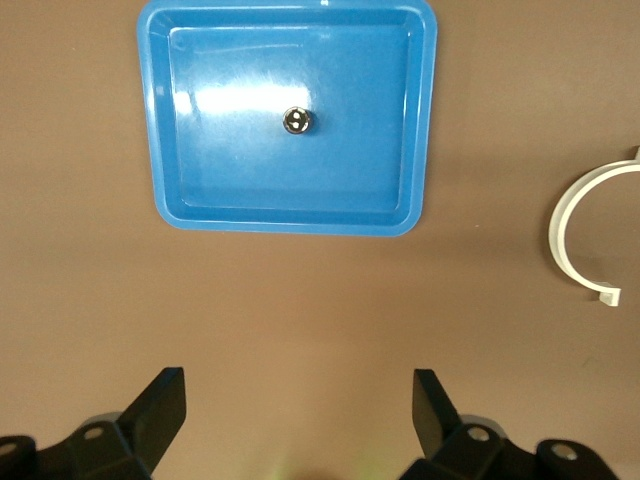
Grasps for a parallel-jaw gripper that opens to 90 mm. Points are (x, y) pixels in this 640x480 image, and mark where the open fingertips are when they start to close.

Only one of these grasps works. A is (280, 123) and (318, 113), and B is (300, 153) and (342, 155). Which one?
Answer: A

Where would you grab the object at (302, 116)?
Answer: [[279, 120], [321, 121]]

